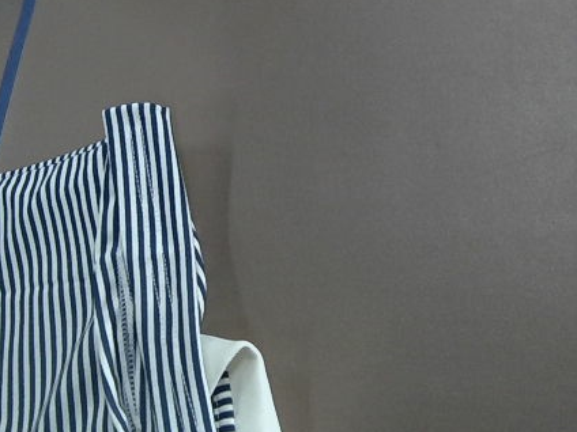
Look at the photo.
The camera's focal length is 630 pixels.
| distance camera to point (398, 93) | 34 centimeters |
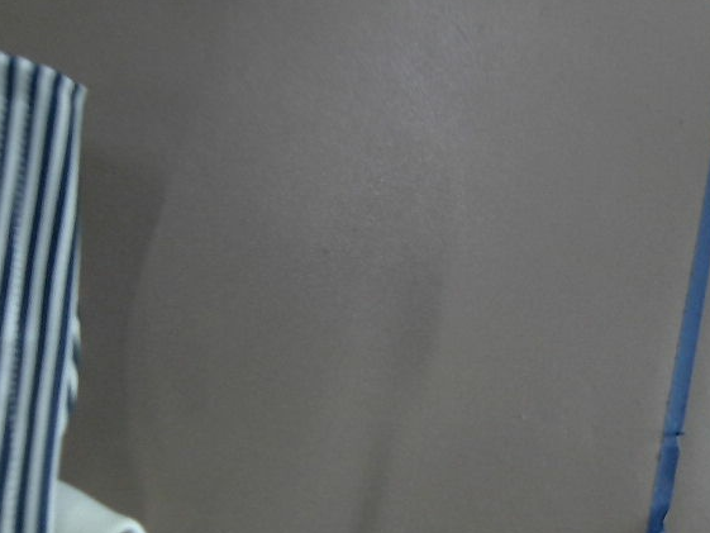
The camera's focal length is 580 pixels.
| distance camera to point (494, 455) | 24 centimeters |
